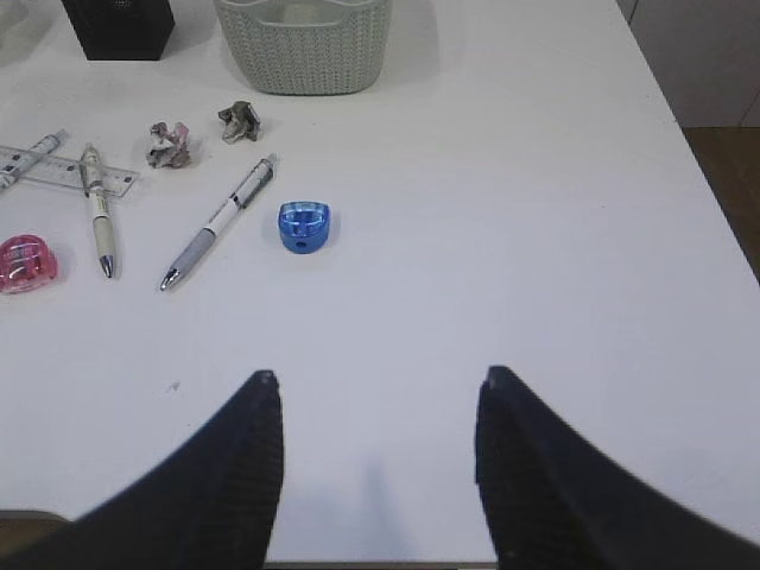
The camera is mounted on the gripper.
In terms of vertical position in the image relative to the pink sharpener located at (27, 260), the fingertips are further down.
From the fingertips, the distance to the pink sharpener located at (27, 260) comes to 37.1 cm.
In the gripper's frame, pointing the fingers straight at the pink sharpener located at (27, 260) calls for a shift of 23.3 cm to the left and 9.2 cm down.
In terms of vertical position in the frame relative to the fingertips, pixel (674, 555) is further down.
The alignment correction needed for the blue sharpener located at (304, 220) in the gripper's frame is 4.7 cm to the left and 7.5 cm down.
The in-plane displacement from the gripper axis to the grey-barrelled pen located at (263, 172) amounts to 8.4 cm to the left and 5.5 cm down.
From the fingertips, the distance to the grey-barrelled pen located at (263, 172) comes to 37.2 cm.
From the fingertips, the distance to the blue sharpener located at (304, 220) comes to 31.4 cm.
